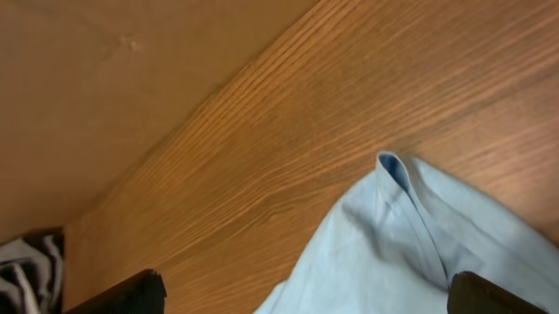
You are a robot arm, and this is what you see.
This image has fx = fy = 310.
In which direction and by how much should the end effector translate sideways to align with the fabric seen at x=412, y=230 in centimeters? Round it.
right 8 cm
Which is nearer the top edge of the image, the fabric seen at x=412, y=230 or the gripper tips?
the fabric seen at x=412, y=230
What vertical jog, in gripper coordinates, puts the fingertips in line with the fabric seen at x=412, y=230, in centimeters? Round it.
down 7 cm
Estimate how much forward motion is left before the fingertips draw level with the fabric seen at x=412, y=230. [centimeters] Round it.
12 cm
